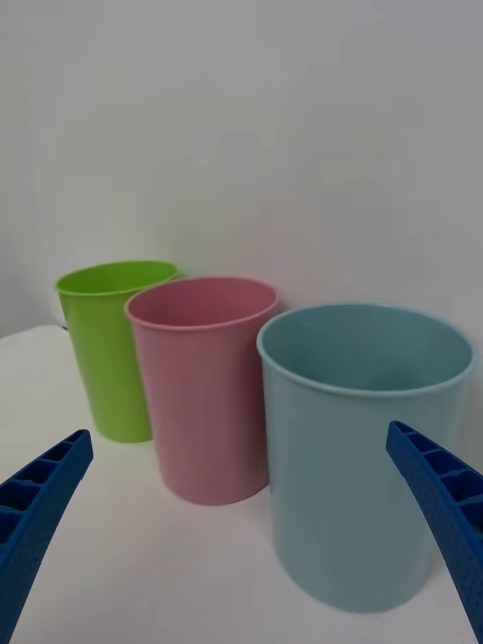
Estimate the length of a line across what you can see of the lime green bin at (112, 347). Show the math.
Physical size ≈ 23.6 cm
Edge pixels: (93, 418), (122, 262)
Size in the image = sqrt((122 - 93)^2 + (418 - 262)^2) = 159 px
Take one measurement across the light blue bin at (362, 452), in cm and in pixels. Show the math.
Physical size ≈ 26.7 cm
Edge pixels: (311, 595), (376, 305)
Size in the image = sqrt((376 - 311)^2 + (595 - 305)^2) = 297 px
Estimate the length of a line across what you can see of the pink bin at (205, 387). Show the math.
Physical size ≈ 26.8 cm
Edge pixels: (197, 278), (245, 498)
Size in the image = sqrt((245 - 197)^2 + (498 - 278)^2) = 225 px
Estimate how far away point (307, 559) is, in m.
0.333
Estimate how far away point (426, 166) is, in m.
0.329
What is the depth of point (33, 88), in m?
0.684
